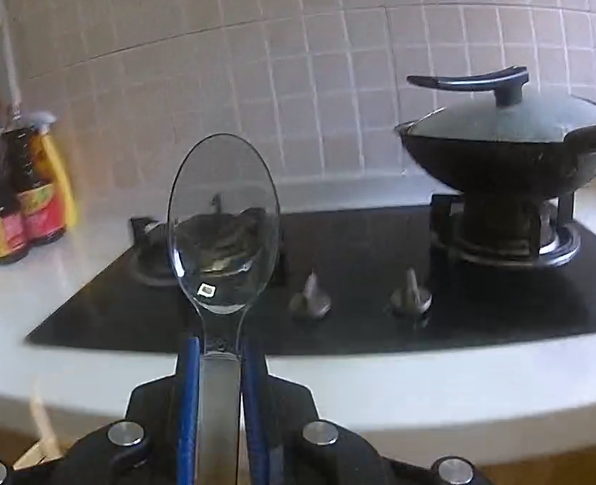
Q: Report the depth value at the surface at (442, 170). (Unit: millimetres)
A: Approx. 506 millimetres.
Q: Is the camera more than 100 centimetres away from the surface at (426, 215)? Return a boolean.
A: False
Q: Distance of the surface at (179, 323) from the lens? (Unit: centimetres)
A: Approx. 44.6 centimetres.
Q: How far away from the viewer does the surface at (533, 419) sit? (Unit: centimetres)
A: Approx. 27.3 centimetres.
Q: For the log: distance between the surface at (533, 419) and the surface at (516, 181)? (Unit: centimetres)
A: Approx. 26.1 centimetres.
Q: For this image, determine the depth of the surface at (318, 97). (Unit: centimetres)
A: Approx. 78.8 centimetres.
